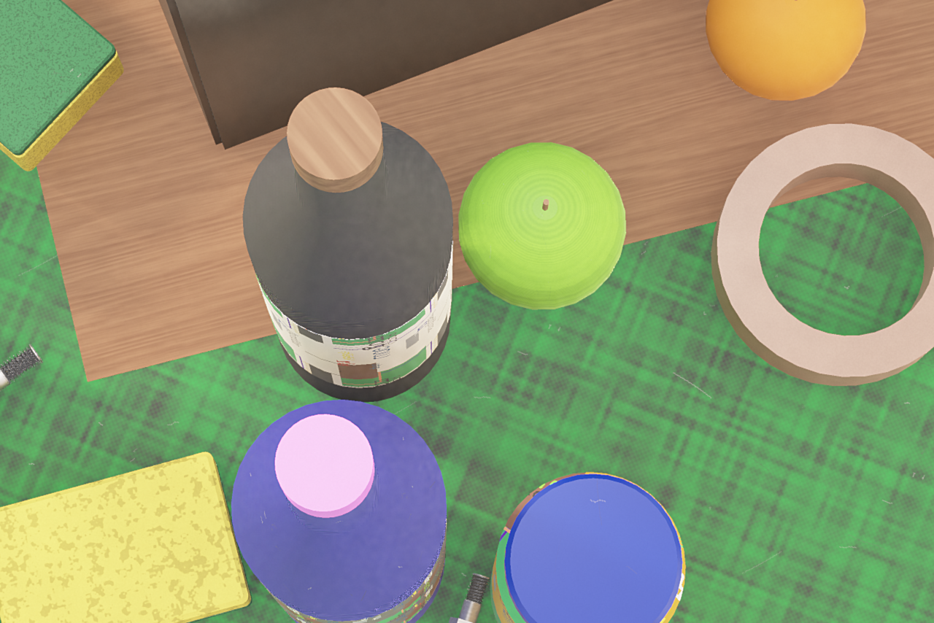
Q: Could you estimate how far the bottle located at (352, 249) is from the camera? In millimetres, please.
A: That's 839 millimetres.
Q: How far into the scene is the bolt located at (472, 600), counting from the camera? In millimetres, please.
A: Roughly 1033 millimetres.
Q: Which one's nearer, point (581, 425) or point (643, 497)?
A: I'd say point (643, 497).
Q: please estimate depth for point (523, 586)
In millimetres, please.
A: Somewhere near 911 millimetres.
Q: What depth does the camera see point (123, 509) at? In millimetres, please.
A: Roughly 1023 millimetres.
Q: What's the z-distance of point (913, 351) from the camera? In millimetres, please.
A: 1040 millimetres or so.
